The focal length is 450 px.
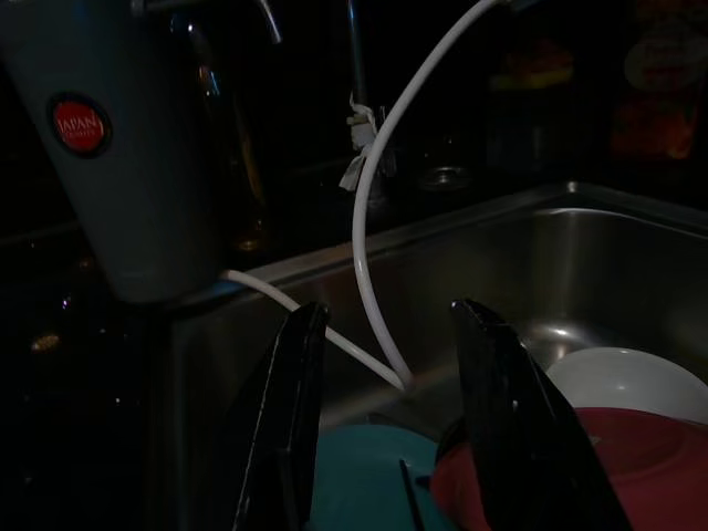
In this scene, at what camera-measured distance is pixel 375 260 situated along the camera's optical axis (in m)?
0.485

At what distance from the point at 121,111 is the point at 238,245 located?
0.177 meters

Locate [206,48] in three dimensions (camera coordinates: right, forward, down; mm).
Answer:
(-135, 402, -193)

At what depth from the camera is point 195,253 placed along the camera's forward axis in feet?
1.300

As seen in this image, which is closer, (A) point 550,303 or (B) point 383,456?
(B) point 383,456

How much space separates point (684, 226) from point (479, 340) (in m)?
0.484

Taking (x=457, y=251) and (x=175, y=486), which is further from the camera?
(x=457, y=251)

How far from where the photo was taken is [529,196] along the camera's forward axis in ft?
1.826

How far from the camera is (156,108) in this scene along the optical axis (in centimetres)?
33.9

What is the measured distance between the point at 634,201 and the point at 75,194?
0.560 m

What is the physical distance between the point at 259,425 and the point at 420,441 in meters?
0.434

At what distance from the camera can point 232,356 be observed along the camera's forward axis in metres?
0.436

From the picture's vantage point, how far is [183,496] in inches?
10.22

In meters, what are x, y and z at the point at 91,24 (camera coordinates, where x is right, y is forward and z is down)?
(-0.177, 0.299, -0.159)

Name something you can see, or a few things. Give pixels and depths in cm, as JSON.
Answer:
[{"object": "red dish", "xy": [657, 474], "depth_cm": 24.5}, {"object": "teal plate", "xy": [365, 487], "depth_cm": 43.0}]

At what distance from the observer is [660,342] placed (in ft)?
1.602

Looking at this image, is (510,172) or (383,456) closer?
(383,456)

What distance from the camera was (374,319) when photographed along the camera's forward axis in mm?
342
